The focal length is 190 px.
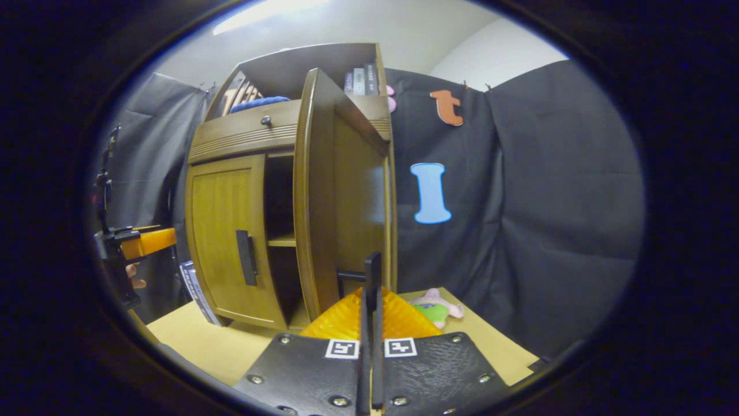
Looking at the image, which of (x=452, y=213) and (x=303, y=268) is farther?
(x=452, y=213)

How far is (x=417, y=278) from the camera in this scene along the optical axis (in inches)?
33.34

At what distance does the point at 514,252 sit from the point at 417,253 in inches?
21.61

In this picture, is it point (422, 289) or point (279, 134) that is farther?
point (422, 289)

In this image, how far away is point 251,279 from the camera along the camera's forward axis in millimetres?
334

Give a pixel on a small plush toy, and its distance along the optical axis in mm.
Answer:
[436,307], 505 mm

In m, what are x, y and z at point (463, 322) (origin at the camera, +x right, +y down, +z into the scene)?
(0.326, 0.434, 0.482)

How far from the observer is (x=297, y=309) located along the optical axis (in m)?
0.51

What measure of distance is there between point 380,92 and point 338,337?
565 millimetres

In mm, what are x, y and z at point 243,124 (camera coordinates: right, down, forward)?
(-328, -259, 344)

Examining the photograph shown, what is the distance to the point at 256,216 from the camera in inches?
14.17

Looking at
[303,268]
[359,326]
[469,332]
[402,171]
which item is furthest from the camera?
[402,171]

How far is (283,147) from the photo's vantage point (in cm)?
36.5

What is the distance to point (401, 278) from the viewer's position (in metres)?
0.84

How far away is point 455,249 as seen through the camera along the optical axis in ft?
2.80

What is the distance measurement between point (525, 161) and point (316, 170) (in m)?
1.05

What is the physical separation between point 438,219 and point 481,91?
1209 mm

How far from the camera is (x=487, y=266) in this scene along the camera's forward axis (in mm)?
882

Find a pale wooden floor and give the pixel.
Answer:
(196, 341)
